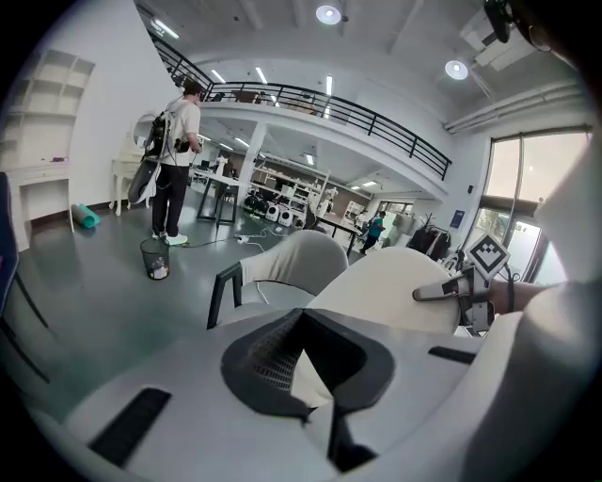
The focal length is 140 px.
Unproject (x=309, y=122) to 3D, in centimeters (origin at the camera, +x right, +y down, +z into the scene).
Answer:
(20.1, -280.4, 283.4)

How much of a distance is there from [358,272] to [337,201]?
5.947m

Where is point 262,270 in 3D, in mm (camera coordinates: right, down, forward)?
(-155, 125, 553)

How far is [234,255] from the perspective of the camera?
1580mm

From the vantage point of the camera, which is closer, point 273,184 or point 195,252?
point 195,252

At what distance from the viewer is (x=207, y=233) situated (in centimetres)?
176.9

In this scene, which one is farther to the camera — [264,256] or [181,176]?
[181,176]

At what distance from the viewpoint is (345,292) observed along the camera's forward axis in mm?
296

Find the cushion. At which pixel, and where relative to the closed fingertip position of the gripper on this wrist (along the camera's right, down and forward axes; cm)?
(394, 287), offset (18.9, 4.8, 15.1)

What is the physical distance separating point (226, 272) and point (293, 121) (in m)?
3.921

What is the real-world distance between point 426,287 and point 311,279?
451mm

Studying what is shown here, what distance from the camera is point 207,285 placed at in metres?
1.027

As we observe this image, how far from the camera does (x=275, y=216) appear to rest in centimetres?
333.9

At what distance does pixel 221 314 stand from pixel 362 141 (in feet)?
13.008

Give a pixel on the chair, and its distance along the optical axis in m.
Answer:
[291,268], 0.612 m

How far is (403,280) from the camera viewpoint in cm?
26.0

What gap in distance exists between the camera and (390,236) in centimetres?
435.7

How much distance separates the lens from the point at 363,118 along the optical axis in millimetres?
2813

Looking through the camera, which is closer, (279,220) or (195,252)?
(195,252)
